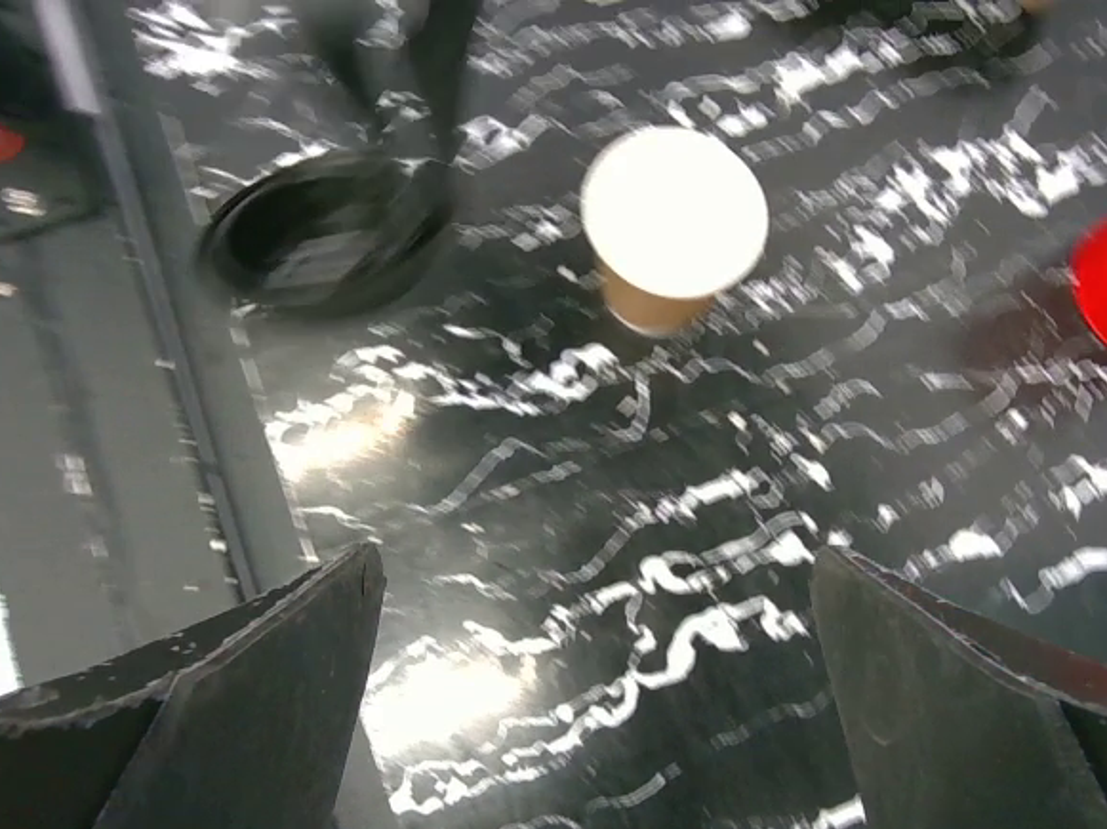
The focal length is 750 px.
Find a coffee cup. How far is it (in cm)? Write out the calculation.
Location: (673, 218)
Edges: (603, 148), (722, 290)
Apparent size = sqrt((722 - 603)**2 + (290 - 148)**2) = 185 px
Real size ~ 9.3 cm
Depth = focal length * real size / apparent size = 750 * 9.3 / 185 = 37.7 cm
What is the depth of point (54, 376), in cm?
42.6
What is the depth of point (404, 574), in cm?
41.8
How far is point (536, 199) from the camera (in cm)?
46.6
